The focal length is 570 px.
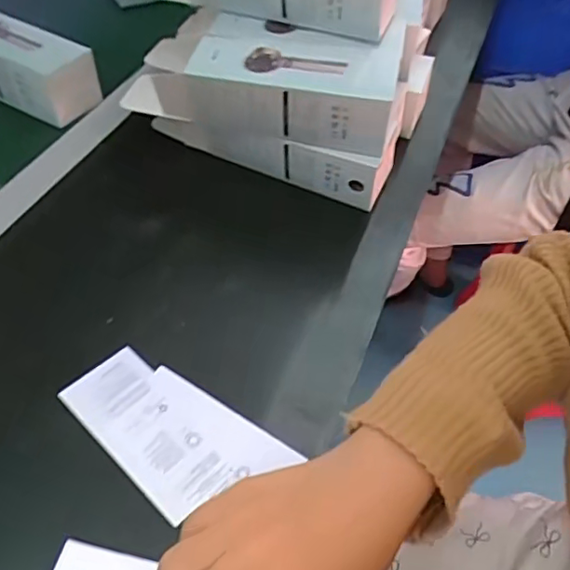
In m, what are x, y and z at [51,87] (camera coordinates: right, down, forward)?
(-0.219, -0.186, 0.536)

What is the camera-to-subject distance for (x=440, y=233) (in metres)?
0.936

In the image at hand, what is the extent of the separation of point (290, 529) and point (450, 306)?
4.165 feet

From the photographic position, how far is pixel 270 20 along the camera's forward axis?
1.554 feet

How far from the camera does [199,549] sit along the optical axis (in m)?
0.266

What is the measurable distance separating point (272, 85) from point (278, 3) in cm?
8.9

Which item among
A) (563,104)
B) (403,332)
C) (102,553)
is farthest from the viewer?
(403,332)

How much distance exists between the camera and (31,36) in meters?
0.562

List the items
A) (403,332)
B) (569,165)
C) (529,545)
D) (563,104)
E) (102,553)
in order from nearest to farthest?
1. (102,553)
2. (529,545)
3. (569,165)
4. (563,104)
5. (403,332)

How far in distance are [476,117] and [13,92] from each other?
0.829m

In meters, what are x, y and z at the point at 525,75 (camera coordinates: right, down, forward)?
(0.448, -0.389, 1.065)

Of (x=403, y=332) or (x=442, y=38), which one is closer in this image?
(x=442, y=38)

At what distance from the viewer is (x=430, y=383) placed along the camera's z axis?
31.1cm

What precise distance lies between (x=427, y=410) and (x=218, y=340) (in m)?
0.240

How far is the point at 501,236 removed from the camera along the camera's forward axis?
3.083 feet

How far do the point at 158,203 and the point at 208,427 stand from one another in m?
0.239

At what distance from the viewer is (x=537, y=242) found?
378mm

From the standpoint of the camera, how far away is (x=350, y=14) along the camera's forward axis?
0.451m

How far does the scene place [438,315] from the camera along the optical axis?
1.406 metres

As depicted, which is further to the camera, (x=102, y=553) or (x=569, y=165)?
(x=569, y=165)

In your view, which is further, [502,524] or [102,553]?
[502,524]

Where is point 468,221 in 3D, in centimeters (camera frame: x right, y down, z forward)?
(29.6, -10.3, 92.7)

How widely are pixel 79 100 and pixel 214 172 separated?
15.6 centimetres
